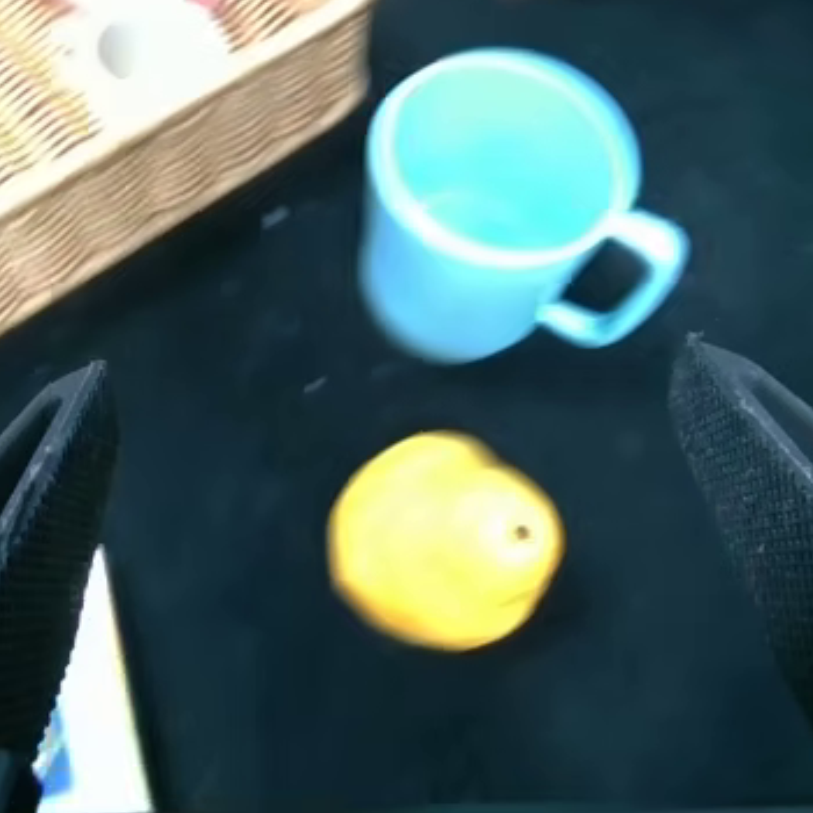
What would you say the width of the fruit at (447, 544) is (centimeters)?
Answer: 7.1 centimeters
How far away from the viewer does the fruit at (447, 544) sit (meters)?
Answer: 0.218 meters
